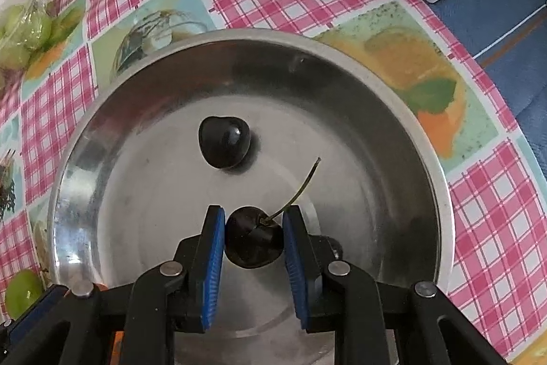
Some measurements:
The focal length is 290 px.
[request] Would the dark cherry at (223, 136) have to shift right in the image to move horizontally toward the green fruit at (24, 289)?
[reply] no
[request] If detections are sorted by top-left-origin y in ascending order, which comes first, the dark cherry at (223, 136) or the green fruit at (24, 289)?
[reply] the dark cherry
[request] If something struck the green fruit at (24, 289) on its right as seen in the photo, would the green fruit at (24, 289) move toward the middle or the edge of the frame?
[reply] the edge
